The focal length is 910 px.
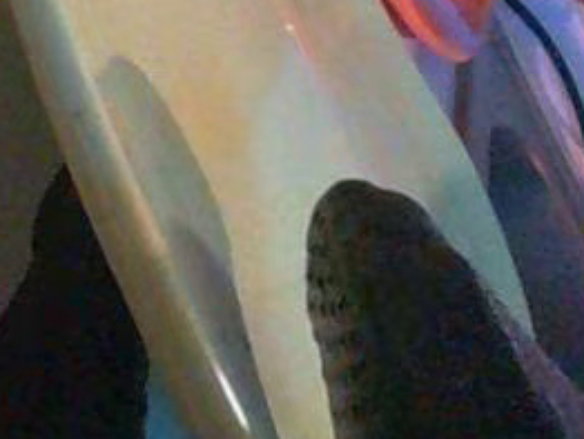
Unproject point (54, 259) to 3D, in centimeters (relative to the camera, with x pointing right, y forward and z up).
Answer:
(-1.9, 7.0, -0.3)

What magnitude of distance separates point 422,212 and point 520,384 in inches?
0.94

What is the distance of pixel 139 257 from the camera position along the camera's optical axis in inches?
2.61

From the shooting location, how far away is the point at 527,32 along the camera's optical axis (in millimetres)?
546

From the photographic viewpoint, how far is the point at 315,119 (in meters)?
0.19

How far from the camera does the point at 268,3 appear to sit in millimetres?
187

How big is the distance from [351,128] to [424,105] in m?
0.06

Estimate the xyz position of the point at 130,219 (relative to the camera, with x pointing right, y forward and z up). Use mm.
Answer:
(-12, 66, 0)

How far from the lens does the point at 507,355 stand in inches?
2.75

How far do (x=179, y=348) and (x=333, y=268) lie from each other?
25mm

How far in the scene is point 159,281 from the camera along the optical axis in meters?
0.07

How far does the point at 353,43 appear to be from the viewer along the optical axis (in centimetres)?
23.0

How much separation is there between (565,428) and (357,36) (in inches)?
7.05

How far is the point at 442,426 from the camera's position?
2.66 inches

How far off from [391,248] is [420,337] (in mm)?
11

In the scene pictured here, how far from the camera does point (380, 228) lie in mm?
85

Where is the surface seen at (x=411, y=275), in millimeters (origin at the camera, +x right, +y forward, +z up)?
(10, 78, -5)
